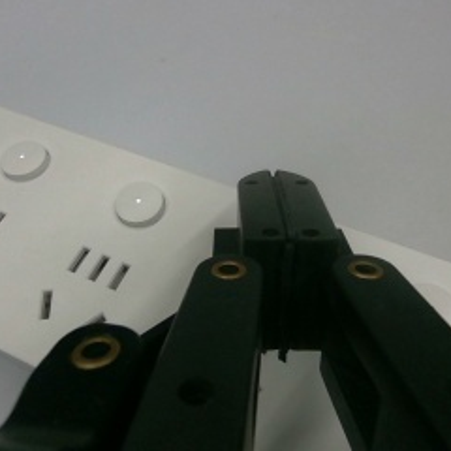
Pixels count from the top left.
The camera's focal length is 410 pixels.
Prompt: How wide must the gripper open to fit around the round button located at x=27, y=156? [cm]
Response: 1.4 centimeters

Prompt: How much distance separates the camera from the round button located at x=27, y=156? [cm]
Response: 13.0 centimeters

